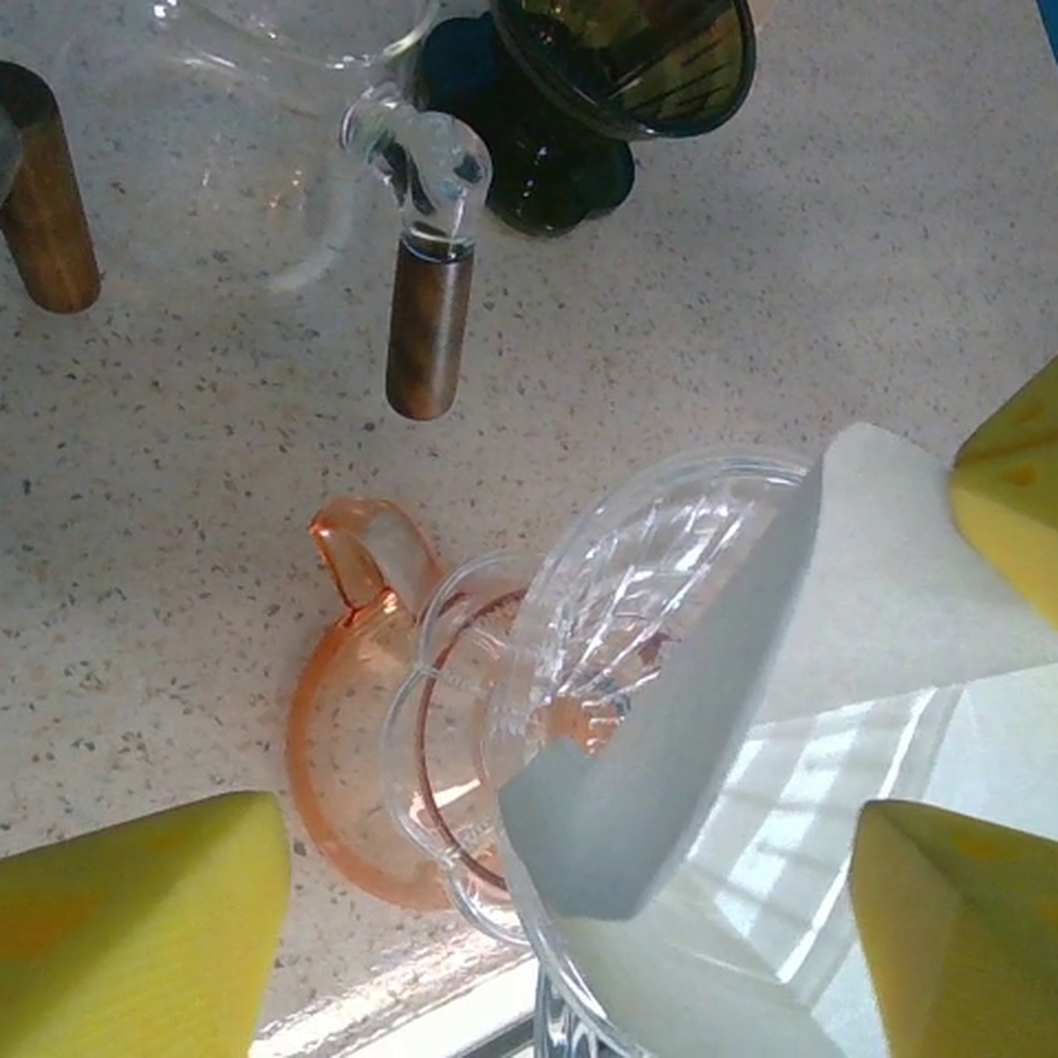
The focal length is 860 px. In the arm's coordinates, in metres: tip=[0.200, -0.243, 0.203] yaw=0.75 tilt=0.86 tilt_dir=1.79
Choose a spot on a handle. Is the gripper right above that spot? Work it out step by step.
Handle: at (391, 549)
Going straight down, the gripper lands at: (243, 776)
Offset right in the image ≈ 0.018 m
Offset up in the image ≈ 0.057 m
Image right, in the arm's axes = (cos(yaw), sin(yaw)) = (cos(0.75), sin(0.75)) = (0.732, 0.682)
Image up, in the arm's axes = (-sin(yaw), cos(yaw)) = (-0.682, 0.732)
Move = offset right · image right + offset up · image up = 0.018 · (0.732, 0.682) + 0.057 · (-0.682, 0.732) = (-0.026, 0.054) m
Goal = tip + move = (0.200, -0.243) + (-0.026, 0.054) = (0.174, -0.189) m
Distance to move = √((-0.026)² + 0.054²) = 0.060 m
Lined up (within 0.02 m)? 0.060 ≥ 0.02, so no
